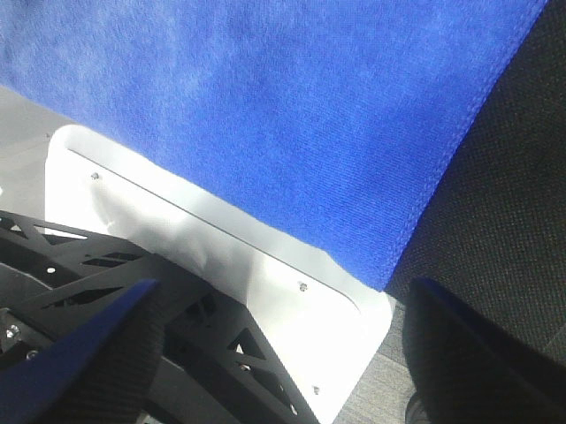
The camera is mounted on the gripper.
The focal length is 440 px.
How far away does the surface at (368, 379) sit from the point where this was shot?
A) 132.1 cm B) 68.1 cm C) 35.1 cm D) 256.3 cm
A
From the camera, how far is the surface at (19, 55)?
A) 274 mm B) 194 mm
A
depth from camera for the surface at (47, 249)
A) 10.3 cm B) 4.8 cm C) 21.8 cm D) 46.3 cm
D
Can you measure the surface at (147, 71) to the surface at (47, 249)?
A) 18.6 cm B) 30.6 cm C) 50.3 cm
B
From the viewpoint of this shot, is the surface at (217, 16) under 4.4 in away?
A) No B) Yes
A
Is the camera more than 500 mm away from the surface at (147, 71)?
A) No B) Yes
A
